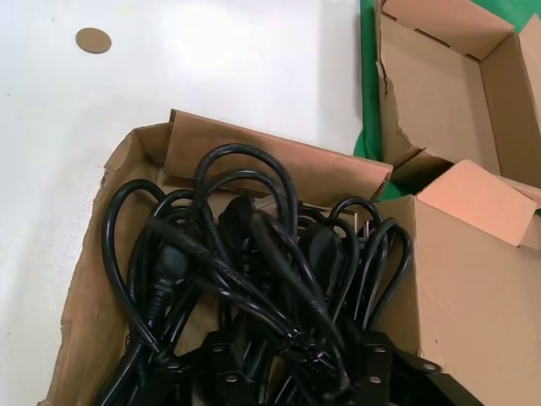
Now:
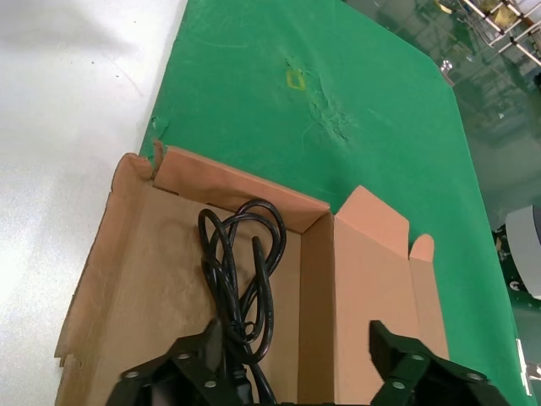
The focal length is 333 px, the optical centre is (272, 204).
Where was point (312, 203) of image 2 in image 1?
[501, 23]
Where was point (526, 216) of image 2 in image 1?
out of view
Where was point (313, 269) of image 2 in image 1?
[499, 79]
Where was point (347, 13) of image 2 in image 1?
out of view
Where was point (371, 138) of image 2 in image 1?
out of view
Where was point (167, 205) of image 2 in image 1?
[390, 27]
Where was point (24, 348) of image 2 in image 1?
[335, 97]
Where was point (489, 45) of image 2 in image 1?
out of view
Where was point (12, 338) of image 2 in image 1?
[327, 90]
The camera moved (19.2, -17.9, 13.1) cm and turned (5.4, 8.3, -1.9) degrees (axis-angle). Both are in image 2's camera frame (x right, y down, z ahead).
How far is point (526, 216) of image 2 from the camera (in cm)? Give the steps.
In image 1: out of view, so can't triangulate
Depth ~ 179.1 cm
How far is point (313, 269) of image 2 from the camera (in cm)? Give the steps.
In image 1: (499, 79)
Lens distortion: small
Without the rotation = (499, 79) rotated by (-5.4, -8.3, 1.9) degrees = (432, 128)
Disparity in y = 128 - 269 = -141 px
Pixels from centre = 128 - 204 = -76 px
Depth = (focal length * move down - pixels from centre * move ahead) / disparity = (333 * (-17.9) - (-76) * 13.1) / (-141) = (-5960.7 - (-995.6)) / (-141) = -4965.1 / (-141) = 35.2 cm
